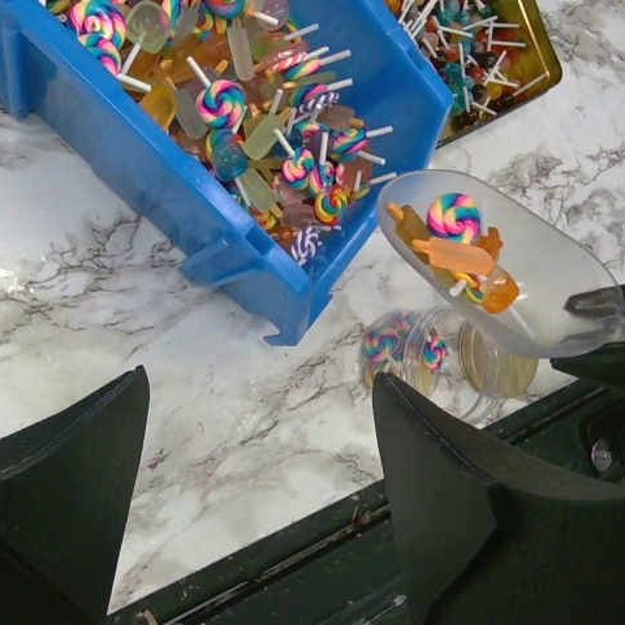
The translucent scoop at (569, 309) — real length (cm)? 11.5 cm
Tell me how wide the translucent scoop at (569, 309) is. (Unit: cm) 5.8 cm
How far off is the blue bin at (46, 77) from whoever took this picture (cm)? 23.1 cm
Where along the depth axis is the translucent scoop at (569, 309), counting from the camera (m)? 0.224 m
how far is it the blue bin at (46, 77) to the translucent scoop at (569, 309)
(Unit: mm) 258 mm
